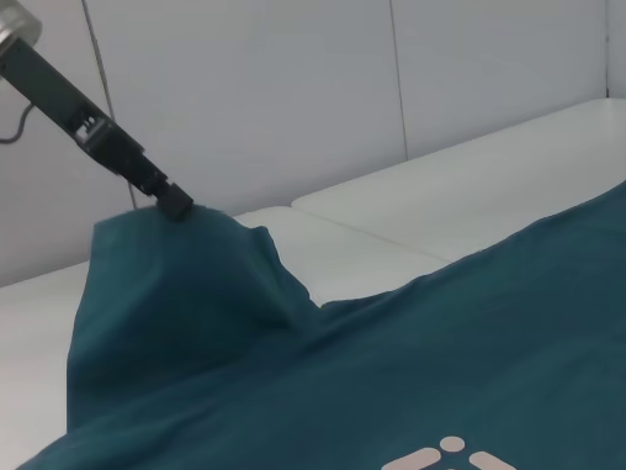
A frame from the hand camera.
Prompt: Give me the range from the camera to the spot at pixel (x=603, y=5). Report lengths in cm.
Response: 116.6 cm.

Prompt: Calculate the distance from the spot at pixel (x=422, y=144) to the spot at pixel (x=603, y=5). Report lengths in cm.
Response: 38.4 cm.

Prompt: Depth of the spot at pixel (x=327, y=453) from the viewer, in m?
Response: 0.426 m.

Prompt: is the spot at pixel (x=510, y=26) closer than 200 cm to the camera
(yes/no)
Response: Yes.

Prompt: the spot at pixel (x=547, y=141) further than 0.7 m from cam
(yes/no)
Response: Yes.

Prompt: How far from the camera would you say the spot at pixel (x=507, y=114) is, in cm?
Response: 113.5 cm.

